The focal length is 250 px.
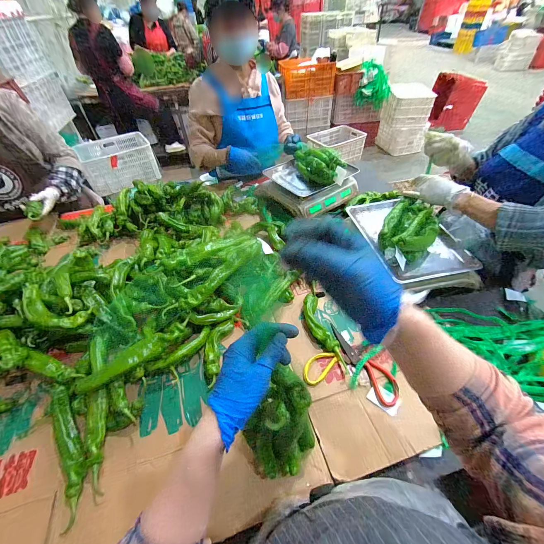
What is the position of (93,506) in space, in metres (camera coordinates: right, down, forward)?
(-0.325, 0.428, 0.458)

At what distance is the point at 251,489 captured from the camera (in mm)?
471

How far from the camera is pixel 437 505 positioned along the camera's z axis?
426mm

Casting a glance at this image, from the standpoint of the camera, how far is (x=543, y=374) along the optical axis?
55.6cm

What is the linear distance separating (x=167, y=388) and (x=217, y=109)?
1036mm

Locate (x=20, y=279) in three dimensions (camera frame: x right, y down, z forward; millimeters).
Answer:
(-678, 20, 677)

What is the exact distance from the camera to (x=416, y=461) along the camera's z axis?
47.4cm

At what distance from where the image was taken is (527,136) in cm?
68.8

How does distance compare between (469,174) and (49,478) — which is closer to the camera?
(49,478)

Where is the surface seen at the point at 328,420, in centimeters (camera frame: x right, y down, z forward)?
(12.0, 31.6, 53.4)

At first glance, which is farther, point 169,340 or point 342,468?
point 169,340

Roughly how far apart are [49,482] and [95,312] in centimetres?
33.9

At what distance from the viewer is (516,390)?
0.915 feet

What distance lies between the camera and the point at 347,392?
22.39 inches

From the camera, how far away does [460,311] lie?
0.67m

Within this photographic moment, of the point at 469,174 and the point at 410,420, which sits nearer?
the point at 410,420

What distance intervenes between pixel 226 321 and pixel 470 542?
1.762ft

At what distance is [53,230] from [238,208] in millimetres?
748

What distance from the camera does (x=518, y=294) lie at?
0.70 m

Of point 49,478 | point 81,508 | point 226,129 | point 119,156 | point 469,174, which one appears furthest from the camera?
point 119,156

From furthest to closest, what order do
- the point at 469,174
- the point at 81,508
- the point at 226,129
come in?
the point at 226,129
the point at 469,174
the point at 81,508

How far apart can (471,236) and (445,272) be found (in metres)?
0.22

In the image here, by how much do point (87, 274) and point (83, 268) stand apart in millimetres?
27
